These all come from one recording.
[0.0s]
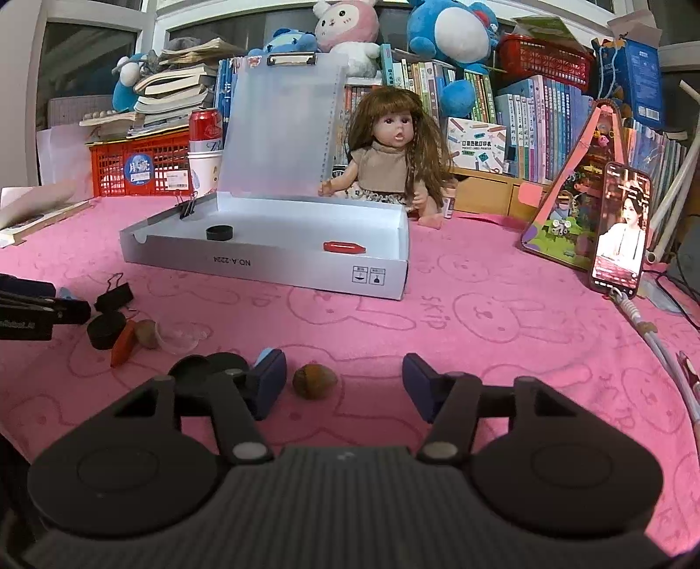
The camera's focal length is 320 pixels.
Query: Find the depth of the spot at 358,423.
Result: 6.1 inches
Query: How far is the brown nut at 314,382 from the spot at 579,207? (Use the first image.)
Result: 17.0 inches
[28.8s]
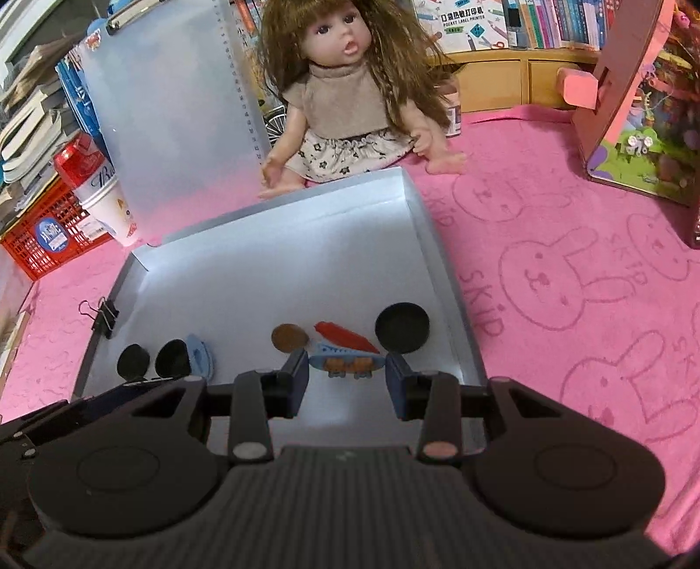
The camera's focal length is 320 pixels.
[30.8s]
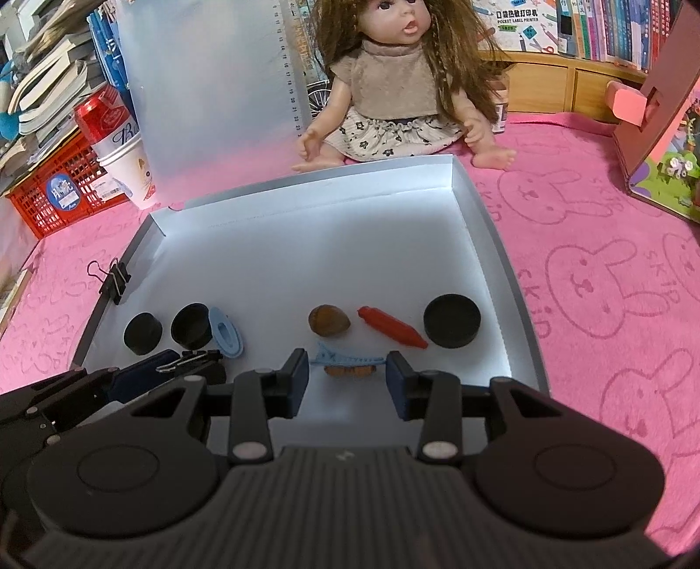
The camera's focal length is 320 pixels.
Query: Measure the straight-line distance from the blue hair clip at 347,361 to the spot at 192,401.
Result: 4.4 inches
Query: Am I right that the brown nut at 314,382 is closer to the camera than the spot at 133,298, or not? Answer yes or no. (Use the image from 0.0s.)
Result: yes
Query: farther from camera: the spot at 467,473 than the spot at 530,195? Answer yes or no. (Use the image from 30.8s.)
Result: no
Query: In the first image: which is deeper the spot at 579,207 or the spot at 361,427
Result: the spot at 579,207
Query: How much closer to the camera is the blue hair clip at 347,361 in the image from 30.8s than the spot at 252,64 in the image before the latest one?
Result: 4.6 inches
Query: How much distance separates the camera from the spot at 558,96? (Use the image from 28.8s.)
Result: 12.7 inches
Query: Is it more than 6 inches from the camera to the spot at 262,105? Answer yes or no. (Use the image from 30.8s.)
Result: yes
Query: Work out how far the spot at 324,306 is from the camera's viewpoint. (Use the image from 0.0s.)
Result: 10.1 inches
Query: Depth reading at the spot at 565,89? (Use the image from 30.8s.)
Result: 11.8 inches
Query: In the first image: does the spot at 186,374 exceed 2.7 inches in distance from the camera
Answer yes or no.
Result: yes
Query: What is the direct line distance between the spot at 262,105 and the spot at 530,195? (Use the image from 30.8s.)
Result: 11.0 inches
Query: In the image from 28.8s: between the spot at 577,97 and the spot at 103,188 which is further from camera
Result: the spot at 103,188
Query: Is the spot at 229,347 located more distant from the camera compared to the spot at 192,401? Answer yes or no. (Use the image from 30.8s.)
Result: yes
